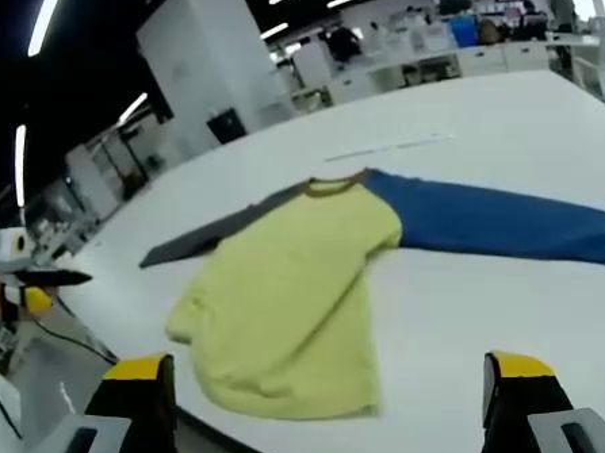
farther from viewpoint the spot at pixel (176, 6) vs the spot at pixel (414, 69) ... the spot at pixel (414, 69)
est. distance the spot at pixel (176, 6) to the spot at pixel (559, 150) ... 359 cm
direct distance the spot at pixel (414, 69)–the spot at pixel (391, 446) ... 484 cm
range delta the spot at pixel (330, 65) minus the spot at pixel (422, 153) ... 192 cm
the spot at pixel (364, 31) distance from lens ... 523 cm
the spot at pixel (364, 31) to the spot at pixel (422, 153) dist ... 643 cm
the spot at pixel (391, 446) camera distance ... 15 cm
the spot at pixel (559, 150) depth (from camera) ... 31 cm
